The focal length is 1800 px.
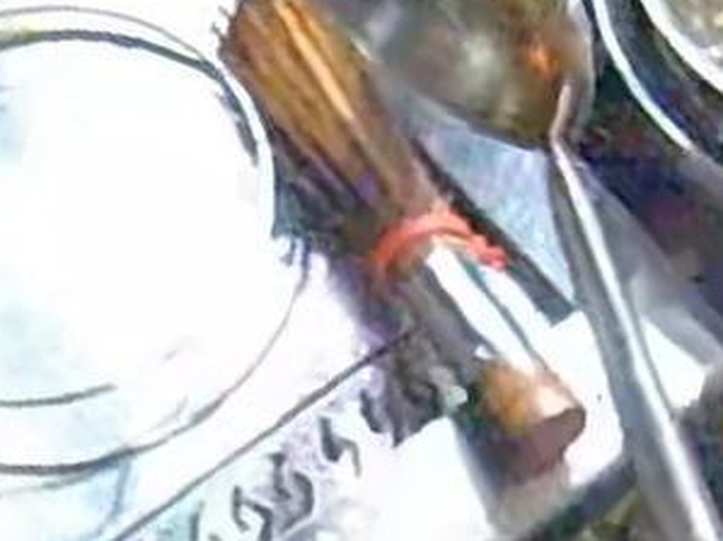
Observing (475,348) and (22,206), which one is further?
(22,206)

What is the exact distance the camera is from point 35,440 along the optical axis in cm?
85.7

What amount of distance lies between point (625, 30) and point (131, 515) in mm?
326

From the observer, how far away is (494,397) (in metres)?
0.782

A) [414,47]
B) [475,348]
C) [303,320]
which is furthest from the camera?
[303,320]

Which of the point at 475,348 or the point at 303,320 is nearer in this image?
the point at 475,348

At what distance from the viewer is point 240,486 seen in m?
0.850

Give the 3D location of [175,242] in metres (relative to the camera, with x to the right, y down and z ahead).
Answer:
(-0.095, -0.014, 0.918)

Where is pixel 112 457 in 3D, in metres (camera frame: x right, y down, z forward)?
(-0.119, 0.089, 0.856)

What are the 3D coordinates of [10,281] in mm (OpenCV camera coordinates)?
(-176, 5, 902)

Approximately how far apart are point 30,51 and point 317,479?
0.287m

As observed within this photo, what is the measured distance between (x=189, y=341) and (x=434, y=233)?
0.452ft

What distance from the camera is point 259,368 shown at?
0.879 m

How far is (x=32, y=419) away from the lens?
0.861 meters

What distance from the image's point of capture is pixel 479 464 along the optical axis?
0.830 meters

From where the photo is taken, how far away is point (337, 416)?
866mm

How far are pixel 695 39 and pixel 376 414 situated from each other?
234 millimetres

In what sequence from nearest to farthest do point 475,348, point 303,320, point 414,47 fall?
point 414,47 → point 475,348 → point 303,320

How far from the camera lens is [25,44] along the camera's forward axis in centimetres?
95.6

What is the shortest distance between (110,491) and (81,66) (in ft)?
0.787

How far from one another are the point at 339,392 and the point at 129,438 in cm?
10.4

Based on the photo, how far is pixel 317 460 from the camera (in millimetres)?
854
